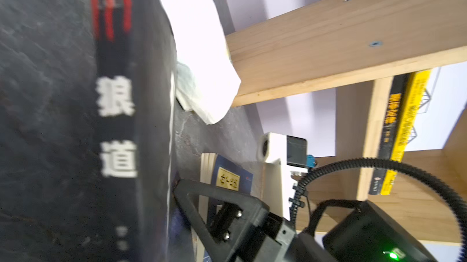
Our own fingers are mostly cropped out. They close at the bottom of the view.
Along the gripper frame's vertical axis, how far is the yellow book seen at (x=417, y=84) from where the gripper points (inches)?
1.9in up
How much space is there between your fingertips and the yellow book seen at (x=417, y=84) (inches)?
9.1in
